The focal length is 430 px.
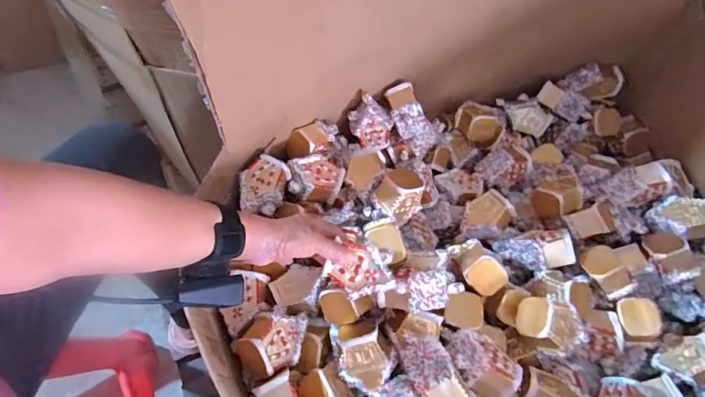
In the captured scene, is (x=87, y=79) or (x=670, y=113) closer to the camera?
(x=670, y=113)

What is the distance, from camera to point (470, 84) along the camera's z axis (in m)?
0.84

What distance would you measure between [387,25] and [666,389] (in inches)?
26.04

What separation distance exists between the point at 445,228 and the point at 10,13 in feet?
3.98

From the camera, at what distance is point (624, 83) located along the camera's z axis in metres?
0.88

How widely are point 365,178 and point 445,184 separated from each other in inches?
7.17

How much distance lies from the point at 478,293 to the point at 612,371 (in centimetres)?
25.4

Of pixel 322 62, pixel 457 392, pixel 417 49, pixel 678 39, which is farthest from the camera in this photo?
pixel 678 39

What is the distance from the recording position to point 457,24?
2.297 feet

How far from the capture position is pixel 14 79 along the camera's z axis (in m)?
1.15

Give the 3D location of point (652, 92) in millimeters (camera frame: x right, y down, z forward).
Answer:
(545, -195, 833)

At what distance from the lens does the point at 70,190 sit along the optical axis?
0.28 meters

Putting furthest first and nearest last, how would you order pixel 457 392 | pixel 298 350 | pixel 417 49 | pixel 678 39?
pixel 678 39
pixel 417 49
pixel 298 350
pixel 457 392

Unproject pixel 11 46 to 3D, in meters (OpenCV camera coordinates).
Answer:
(-0.953, -0.425, 1.108)

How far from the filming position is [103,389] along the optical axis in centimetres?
91.0

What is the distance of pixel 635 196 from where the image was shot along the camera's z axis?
73.9cm

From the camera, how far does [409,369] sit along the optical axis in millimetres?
517

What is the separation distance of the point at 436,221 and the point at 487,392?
0.28 metres

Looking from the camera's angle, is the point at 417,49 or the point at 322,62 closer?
the point at 322,62

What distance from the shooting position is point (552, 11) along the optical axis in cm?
76.0

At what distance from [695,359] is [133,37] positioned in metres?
0.90

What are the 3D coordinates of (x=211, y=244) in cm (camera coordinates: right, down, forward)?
(-13.3, 4.3, 39.5)

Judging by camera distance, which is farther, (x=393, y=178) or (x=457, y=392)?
(x=393, y=178)
